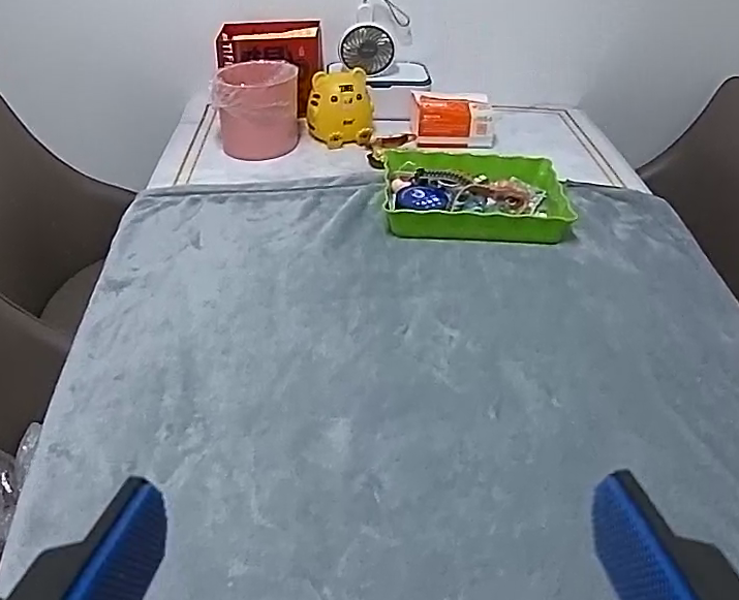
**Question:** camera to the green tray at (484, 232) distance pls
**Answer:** roughly 79.8 centimetres

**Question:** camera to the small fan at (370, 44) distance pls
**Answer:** roughly 107.4 centimetres

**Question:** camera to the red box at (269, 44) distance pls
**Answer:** roughly 104.0 centimetres

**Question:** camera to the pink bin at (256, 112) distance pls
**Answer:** roughly 94.9 centimetres

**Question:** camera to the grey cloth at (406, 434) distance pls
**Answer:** roughly 56.2 centimetres

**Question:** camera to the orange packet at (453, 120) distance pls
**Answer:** roughly 100.6 centimetres

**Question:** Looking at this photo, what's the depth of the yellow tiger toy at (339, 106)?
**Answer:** roughly 100.0 centimetres

